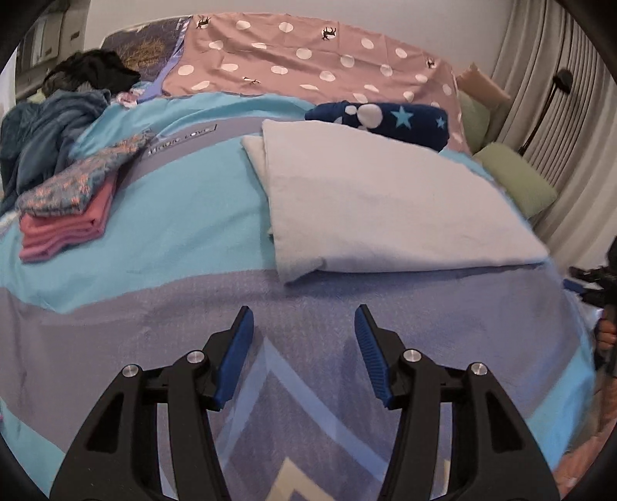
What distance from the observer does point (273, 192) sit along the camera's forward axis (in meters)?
0.19

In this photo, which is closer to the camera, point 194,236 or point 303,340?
point 303,340

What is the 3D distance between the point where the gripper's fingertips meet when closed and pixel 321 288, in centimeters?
2.2

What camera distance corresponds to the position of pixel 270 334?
0.12 metres

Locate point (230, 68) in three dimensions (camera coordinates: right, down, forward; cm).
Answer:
(-29.4, -71.5, 69.2)

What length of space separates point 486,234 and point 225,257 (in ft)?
0.89

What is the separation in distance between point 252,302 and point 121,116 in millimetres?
702

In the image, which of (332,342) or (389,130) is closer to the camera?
(332,342)

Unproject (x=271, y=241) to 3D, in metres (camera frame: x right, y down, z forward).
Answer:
(-0.024, -0.007, 0.170)

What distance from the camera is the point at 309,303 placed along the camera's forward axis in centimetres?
13.9

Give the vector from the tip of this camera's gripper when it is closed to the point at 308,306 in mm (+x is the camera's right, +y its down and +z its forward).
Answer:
(2, -2, 6)

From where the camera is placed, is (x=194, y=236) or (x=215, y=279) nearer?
(x=215, y=279)

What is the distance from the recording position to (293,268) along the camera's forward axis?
14.3cm

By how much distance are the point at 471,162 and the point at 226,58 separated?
42.39 inches

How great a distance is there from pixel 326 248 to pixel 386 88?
1061 mm

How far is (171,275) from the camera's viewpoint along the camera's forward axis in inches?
6.02

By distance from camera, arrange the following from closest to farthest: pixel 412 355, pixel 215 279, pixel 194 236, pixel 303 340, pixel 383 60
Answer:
1. pixel 412 355
2. pixel 303 340
3. pixel 215 279
4. pixel 194 236
5. pixel 383 60

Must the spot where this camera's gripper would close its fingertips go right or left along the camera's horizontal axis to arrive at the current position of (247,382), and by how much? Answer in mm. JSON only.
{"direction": "left", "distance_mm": 30}

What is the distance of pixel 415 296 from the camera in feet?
0.49

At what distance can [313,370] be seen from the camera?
111mm

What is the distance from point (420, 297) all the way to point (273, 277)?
10.1 cm

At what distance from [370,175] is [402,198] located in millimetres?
42

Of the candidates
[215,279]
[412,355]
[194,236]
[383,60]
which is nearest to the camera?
[412,355]

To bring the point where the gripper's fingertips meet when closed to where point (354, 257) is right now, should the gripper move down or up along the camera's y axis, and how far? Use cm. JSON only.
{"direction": "up", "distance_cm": 3.0}

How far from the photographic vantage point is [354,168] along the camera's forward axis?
236 mm

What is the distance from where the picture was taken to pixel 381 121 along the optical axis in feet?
1.54

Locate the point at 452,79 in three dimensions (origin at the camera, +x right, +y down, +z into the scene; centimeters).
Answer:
(84.3, -98.1, 89.3)
